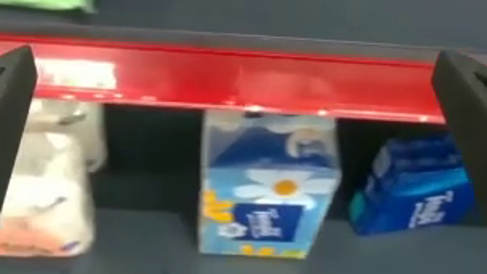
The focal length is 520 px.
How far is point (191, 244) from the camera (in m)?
0.66
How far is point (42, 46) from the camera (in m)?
0.31
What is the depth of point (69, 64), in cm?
31.5
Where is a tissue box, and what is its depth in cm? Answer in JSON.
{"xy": [269, 160], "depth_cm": 51.4}
